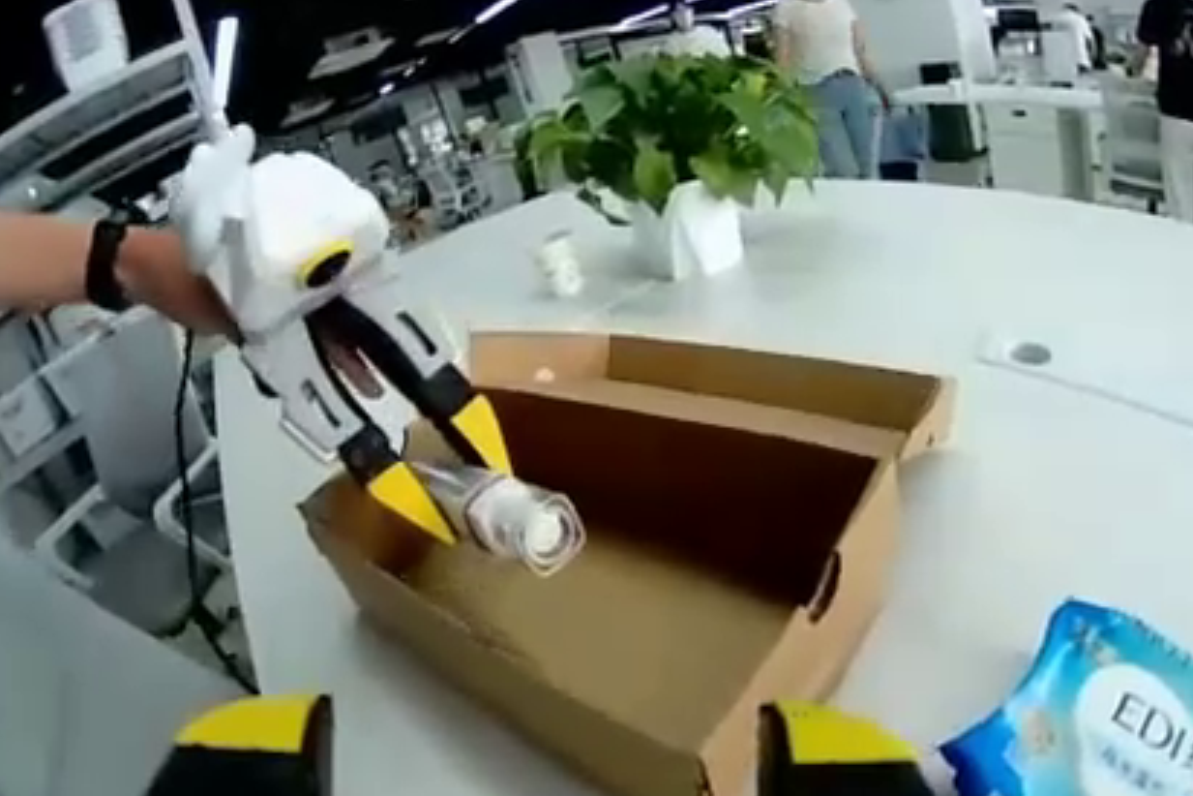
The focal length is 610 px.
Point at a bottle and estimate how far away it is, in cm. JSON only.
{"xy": [506, 515], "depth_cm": 24.3}
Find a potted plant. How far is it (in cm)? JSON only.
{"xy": [674, 137], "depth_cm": 63.7}
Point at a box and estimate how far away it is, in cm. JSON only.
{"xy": [727, 477], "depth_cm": 30.4}
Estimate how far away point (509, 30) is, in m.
5.511
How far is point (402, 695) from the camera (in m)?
0.315
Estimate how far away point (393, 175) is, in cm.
582.2
